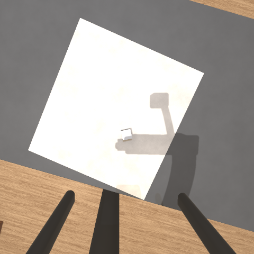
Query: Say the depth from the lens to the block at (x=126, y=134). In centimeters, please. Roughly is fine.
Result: The block at (x=126, y=134) sits about 36 cm away.
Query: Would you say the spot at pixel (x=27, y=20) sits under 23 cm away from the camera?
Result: nope
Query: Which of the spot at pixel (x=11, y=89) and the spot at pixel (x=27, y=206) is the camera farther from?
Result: I think the spot at pixel (x=27, y=206).
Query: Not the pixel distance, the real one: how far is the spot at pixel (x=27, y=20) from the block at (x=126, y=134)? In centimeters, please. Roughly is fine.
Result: 36 cm
